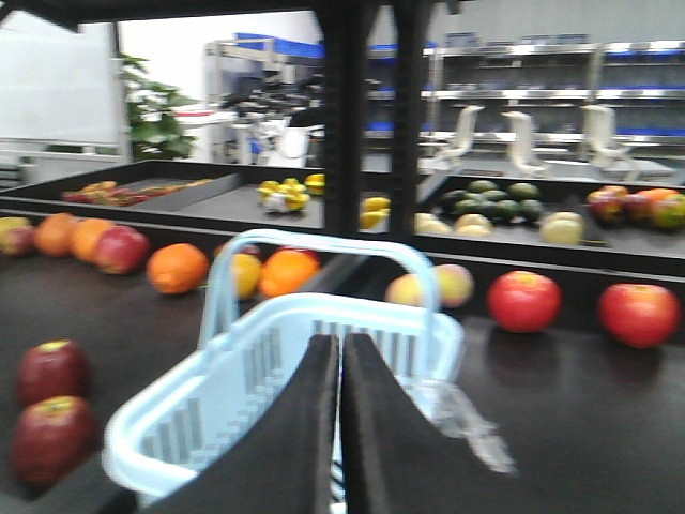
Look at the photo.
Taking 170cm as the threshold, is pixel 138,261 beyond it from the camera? No
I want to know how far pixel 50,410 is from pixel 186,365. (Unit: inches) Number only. 6.5
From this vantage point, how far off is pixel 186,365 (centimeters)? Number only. 42.0
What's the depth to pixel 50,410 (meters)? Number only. 0.485
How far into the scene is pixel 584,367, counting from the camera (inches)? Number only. 27.7
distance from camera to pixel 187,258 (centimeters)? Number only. 94.0
